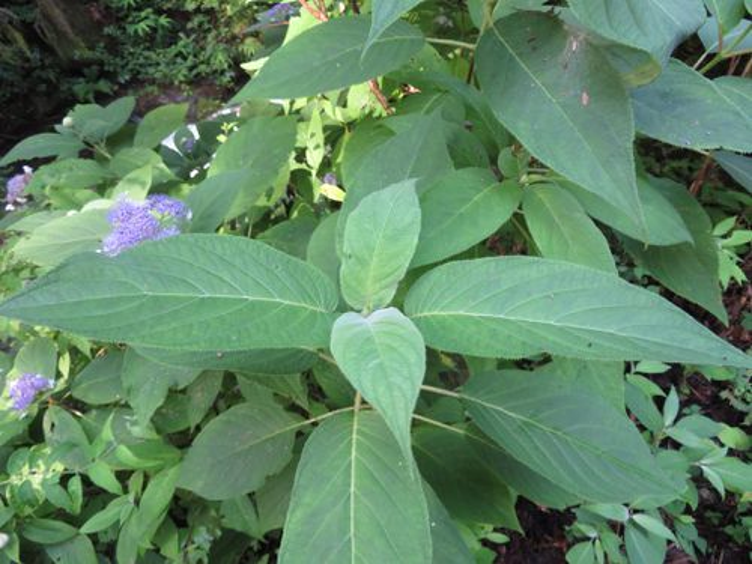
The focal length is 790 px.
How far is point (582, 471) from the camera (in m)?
0.504
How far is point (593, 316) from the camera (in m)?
0.463
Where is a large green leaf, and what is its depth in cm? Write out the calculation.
Position in the image: (561, 103)
Opposite edges: (498, 21), (642, 221)
Span in pixels = √((642 − 498)² + (221 − 21)²) = 246 px
True span ≈ 16.0 cm
Distance from the camera = focal length × true span ÷ span in pixels = 790 × 16.0 ÷ 246 = 51.4 cm
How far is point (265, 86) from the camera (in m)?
0.600
